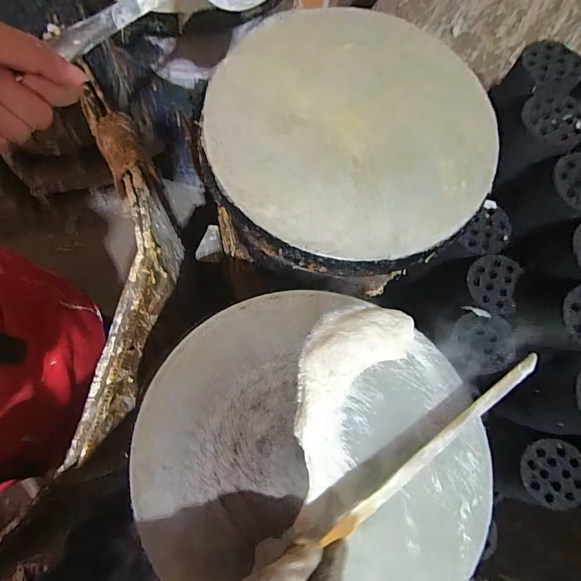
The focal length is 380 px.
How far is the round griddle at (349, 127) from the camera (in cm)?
50.5
